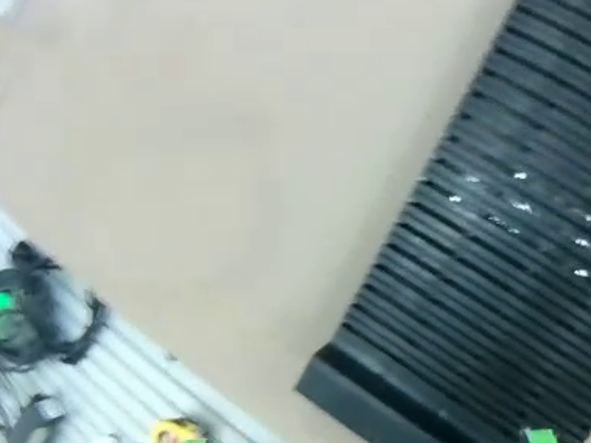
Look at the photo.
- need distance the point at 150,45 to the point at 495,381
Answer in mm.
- ~387 mm
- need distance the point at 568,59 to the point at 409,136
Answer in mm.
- ~116 mm
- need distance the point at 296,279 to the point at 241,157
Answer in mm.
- ~102 mm
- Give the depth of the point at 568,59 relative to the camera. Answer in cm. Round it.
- ~31 cm
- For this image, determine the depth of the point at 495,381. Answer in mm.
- ~324 mm
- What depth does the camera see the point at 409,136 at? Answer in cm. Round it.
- ~37 cm
